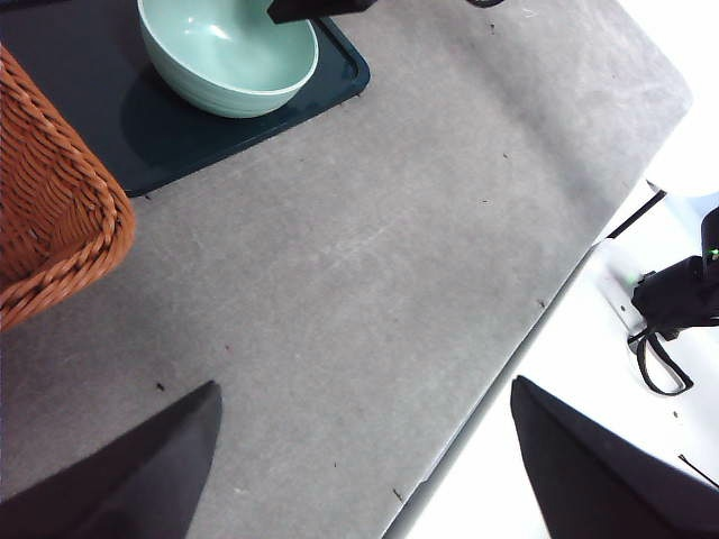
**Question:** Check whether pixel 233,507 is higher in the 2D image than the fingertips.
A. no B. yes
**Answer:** A

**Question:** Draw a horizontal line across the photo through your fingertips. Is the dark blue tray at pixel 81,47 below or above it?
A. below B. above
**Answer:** B

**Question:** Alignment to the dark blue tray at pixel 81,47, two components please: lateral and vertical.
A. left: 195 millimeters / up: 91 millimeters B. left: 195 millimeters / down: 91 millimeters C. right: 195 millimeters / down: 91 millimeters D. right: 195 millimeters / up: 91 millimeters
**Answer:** A

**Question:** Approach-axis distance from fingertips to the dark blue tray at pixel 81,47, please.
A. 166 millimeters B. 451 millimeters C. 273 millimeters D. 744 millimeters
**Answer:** C

